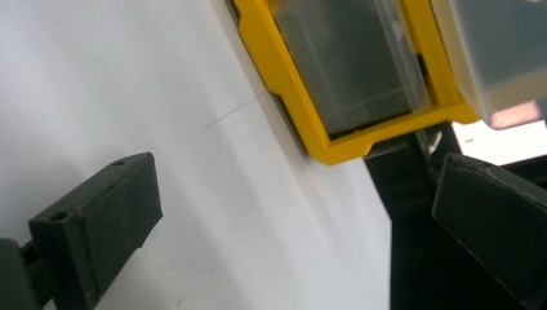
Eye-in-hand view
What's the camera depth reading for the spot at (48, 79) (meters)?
Approximately 0.092 m.
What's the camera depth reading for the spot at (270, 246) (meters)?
Approximately 0.167 m.
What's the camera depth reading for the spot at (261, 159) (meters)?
Approximately 0.187 m.
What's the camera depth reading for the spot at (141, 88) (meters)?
Approximately 0.122 m.
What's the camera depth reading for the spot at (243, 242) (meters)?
Approximately 0.148 m.
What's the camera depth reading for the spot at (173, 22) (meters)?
Approximately 0.153 m.
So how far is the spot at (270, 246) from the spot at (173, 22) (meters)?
Approximately 0.138 m.
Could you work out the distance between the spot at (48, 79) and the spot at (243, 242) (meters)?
Approximately 0.108 m.
